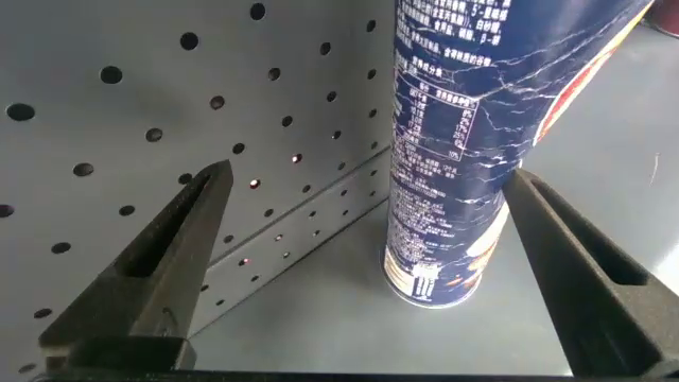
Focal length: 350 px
The photo places the point at (23,252) at a depth of 11.3 cm.
The camera sees the point at (597,264) at a depth of 8.4 cm.
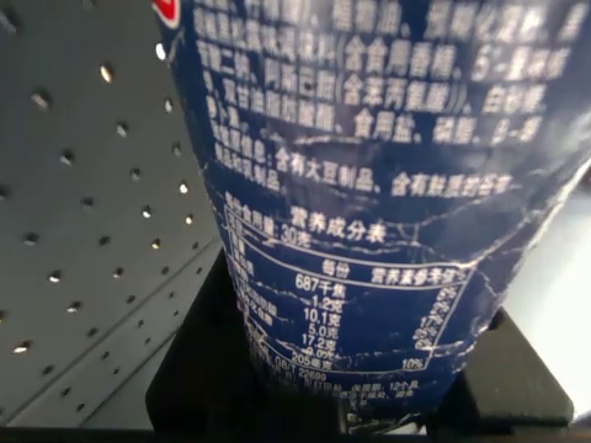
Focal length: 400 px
The photo places the point at (4,358) at a depth of 16.0 cm.
The camera sees the point at (153,350) at a depth of 25.3 cm.
